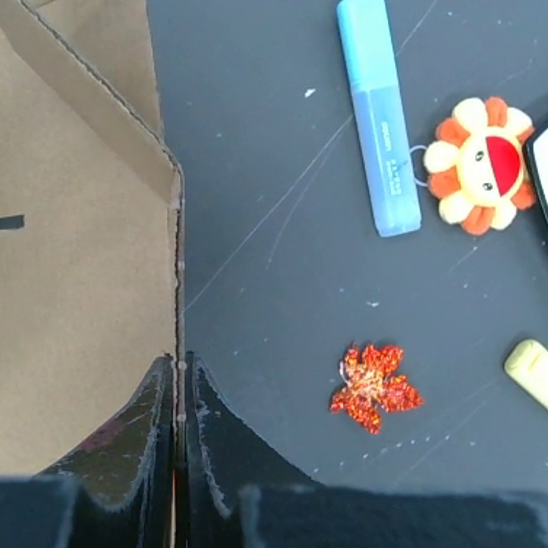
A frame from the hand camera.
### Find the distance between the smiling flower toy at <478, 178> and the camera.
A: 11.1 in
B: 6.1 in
A

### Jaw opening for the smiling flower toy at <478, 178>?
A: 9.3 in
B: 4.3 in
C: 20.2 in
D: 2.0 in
D

